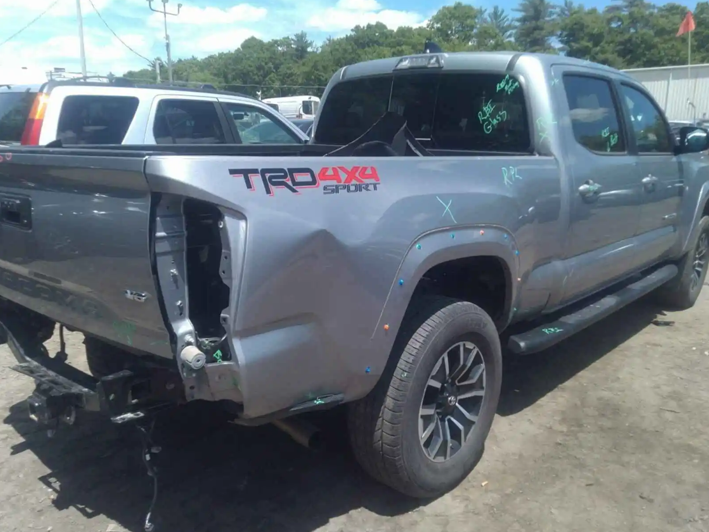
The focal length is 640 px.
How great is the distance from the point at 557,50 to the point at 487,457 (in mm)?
63794

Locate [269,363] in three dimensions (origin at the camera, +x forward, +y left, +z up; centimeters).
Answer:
(221, 29, -34)

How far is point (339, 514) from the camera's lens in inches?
118

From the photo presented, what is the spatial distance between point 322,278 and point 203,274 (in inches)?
16.9

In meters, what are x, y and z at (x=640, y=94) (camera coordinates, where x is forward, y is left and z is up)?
(5.12, -2.23, 1.33)

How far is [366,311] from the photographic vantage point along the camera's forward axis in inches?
98.8

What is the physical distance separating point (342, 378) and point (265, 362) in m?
0.41

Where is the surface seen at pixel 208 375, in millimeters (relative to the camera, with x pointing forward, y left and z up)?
(2139, 489, -365)

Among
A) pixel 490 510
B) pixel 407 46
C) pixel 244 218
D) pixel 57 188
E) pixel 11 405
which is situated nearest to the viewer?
pixel 244 218

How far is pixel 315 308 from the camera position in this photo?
2.34 meters

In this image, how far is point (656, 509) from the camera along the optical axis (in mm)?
3103

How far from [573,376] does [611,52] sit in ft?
188

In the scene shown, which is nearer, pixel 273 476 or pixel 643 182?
pixel 273 476

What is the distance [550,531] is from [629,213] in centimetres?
249

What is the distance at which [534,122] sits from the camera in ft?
12.4

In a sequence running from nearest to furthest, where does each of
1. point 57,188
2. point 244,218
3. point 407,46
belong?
point 244,218, point 57,188, point 407,46

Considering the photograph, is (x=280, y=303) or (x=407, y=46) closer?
(x=280, y=303)

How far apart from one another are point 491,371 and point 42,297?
2.19 metres

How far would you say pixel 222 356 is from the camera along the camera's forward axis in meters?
2.17

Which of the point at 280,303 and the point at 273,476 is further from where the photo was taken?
the point at 273,476

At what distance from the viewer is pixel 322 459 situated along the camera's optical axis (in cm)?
346

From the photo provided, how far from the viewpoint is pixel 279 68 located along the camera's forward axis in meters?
72.5

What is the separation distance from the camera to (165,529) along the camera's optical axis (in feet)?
9.28
